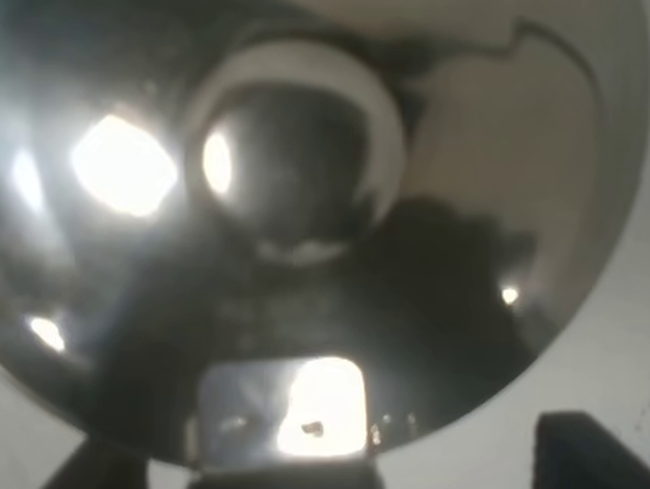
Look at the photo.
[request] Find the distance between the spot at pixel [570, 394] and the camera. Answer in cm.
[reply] 20.3
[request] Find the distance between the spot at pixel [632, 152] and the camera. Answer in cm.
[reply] 19.2
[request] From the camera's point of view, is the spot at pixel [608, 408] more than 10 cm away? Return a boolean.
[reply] true
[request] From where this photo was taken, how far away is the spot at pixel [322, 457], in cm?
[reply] 10.2
